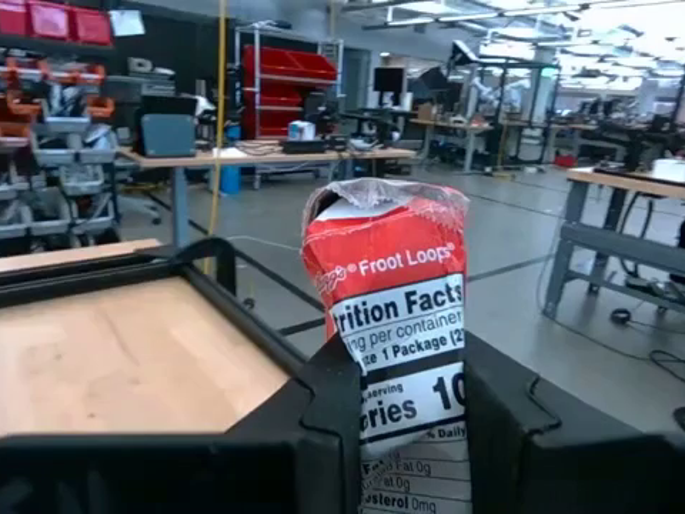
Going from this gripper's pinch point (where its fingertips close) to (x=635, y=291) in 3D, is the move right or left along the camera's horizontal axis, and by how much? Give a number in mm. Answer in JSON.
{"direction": "right", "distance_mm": 1556}

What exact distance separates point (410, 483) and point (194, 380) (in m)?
0.396

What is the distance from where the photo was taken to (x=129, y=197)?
3942mm

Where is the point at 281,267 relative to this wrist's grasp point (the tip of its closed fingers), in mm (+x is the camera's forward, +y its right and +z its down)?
(2892, -402, 50)

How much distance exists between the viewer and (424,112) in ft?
18.988

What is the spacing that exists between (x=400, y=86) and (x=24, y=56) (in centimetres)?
386.2

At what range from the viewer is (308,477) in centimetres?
4.1

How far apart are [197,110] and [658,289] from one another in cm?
252.4

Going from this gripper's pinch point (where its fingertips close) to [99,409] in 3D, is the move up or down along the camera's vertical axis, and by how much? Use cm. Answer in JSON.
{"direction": "down", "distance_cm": 11.1}

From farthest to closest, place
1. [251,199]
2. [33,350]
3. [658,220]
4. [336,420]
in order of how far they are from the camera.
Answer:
[251,199] > [658,220] > [33,350] > [336,420]

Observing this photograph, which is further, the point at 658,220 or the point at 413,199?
the point at 658,220

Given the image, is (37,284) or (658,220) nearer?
(37,284)

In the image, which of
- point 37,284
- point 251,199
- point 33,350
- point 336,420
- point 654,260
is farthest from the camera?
point 251,199

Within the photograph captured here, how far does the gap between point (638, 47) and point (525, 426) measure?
20.205 ft

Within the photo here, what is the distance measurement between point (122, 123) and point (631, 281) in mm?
2749

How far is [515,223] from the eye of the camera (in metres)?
4.426

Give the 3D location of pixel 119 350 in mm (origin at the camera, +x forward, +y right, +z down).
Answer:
(482, -232, 97)

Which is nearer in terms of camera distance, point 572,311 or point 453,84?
point 572,311

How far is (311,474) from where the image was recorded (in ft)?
0.138

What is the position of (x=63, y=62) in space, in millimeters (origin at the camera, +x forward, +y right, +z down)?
(1866, -1121, -784)

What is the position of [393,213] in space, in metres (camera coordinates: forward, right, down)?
(0.092, 0.010, -0.009)

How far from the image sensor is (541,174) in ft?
20.168

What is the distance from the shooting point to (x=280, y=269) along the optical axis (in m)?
2.972

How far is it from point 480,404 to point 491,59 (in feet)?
19.760

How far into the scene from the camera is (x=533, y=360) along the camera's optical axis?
2.123 metres

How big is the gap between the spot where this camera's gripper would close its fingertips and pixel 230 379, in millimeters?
373

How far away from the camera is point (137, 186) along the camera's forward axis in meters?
3.971
